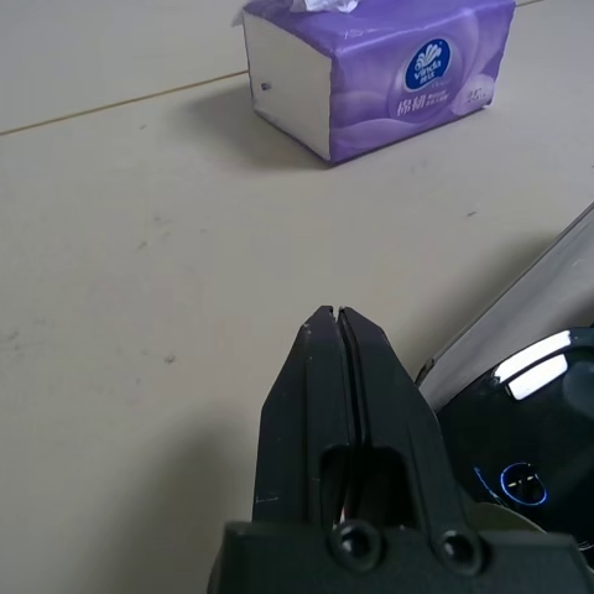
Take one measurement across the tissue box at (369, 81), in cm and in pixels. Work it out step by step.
True size: about 14.6 cm
Endpoints: (250, 81), (495, 81)
Size in the image = 495 - 250 = 245 px
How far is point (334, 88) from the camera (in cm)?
23.3
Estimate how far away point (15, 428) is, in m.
0.17
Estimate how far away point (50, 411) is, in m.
0.17
